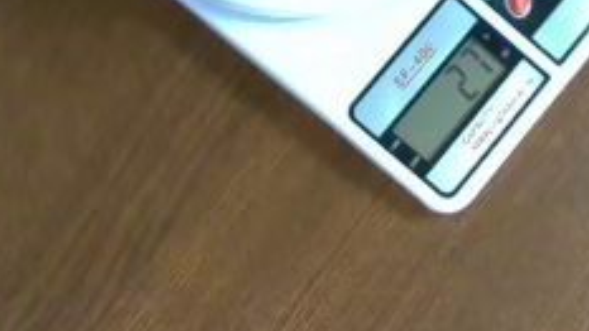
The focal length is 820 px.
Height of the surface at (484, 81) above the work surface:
1.8 cm
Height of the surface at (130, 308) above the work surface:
0.0 cm
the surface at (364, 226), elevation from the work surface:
0.0 cm
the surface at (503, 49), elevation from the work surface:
1.8 cm
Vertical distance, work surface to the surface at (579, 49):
1.5 cm
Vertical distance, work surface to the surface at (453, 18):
2.1 cm
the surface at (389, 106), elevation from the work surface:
2.1 cm
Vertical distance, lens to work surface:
34.9 cm
